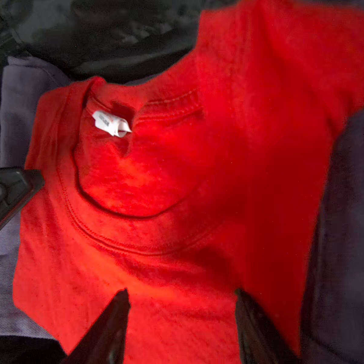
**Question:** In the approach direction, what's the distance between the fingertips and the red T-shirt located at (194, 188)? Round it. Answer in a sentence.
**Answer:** Depth-wise, along the approach, the red T-shirt located at (194, 188) lies in front of the fingers by 0.03 metres.

